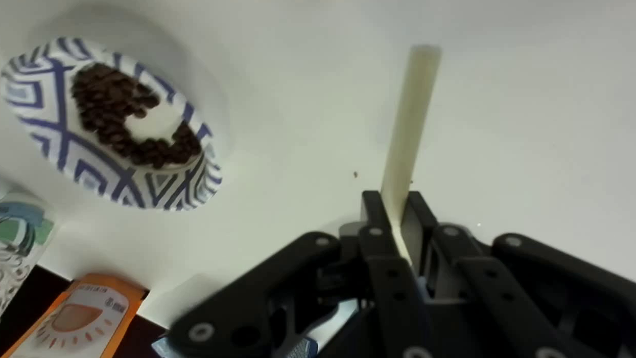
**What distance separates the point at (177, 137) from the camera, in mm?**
about 295 millimeters

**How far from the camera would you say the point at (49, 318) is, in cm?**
about 46.9 centimeters

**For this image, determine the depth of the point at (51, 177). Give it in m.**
about 0.367 meters

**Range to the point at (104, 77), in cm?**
about 26.2 centimeters

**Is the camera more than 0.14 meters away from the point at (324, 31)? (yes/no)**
yes

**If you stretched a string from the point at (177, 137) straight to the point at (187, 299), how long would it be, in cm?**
about 29.9 centimeters

